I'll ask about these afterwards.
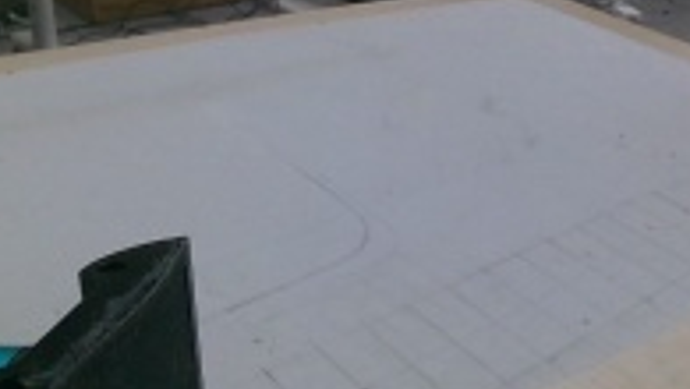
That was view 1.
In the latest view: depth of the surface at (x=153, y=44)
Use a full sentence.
The range from the camera to the surface at (x=153, y=44) is 46.9 centimetres.
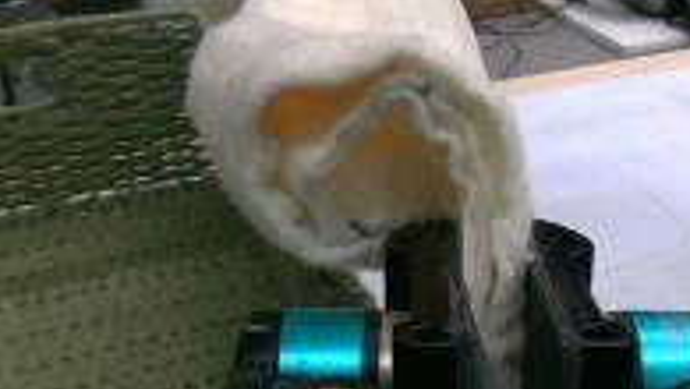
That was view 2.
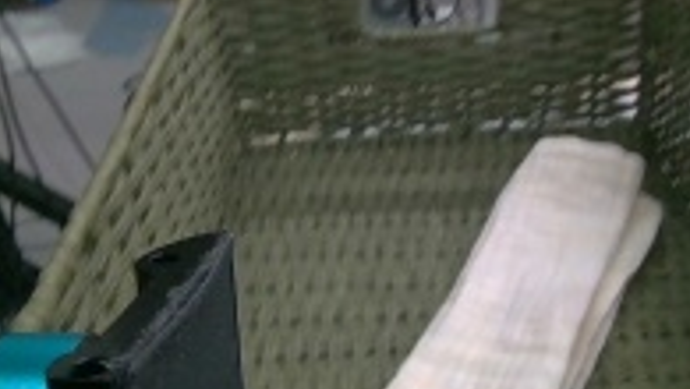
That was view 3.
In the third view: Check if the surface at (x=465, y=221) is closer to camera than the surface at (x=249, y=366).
No
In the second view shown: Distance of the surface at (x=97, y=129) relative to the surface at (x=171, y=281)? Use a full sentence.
As the crow flies, the surface at (x=171, y=281) to the surface at (x=97, y=129) is 11.5 centimetres.
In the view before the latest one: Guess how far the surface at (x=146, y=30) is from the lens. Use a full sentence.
Relative to the camera, the surface at (x=146, y=30) sits at a depth of 46.4 centimetres.
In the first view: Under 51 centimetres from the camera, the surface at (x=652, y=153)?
Yes
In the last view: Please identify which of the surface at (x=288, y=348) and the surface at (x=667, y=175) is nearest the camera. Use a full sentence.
Of the surface at (x=288, y=348) and the surface at (x=667, y=175), the lower depth value goes to the surface at (x=288, y=348).
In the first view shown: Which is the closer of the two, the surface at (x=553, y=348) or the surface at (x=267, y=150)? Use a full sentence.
Of the surface at (x=553, y=348) and the surface at (x=267, y=150), the shallower in depth is the surface at (x=553, y=348).
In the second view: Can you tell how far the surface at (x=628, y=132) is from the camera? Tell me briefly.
The depth of the surface at (x=628, y=132) is 57.9 centimetres.
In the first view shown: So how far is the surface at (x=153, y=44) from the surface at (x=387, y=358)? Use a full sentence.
A string stretched from the surface at (x=153, y=44) to the surface at (x=387, y=358) would measure 29.3 centimetres.
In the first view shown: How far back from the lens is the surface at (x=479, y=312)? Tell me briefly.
The scene depth at the surface at (x=479, y=312) is 26.8 centimetres.
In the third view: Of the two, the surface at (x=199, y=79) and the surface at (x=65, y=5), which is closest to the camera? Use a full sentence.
Comparing how far the surface at (x=199, y=79) and the surface at (x=65, y=5) are from the camera, the nearer is the surface at (x=199, y=79).
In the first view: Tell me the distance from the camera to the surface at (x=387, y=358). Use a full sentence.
The estimated depth of the surface at (x=387, y=358) from the camera is 24.4 centimetres.
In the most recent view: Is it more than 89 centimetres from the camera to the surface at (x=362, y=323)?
No
